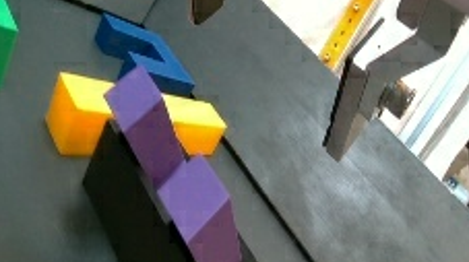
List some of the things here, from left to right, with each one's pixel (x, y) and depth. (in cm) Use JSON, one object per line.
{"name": "yellow block", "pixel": [77, 114], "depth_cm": 25.1}
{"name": "blue block", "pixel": [122, 40], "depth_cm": 43.2}
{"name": "purple block", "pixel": [139, 110], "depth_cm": 20.6}

